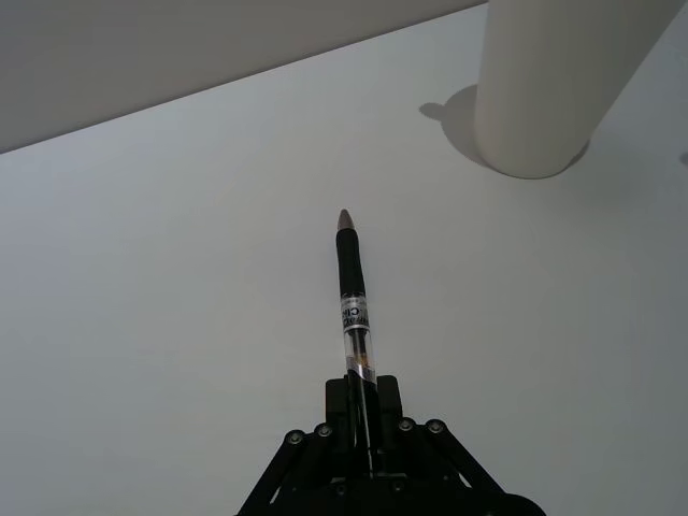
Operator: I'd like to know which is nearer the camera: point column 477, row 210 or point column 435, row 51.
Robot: point column 477, row 210
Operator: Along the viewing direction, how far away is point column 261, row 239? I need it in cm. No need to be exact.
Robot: 22
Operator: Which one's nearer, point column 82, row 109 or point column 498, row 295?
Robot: point column 498, row 295
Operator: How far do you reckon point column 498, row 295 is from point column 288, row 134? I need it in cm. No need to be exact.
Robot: 15
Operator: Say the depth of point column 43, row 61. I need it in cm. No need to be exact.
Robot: 23
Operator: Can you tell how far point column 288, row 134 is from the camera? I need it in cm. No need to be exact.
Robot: 26
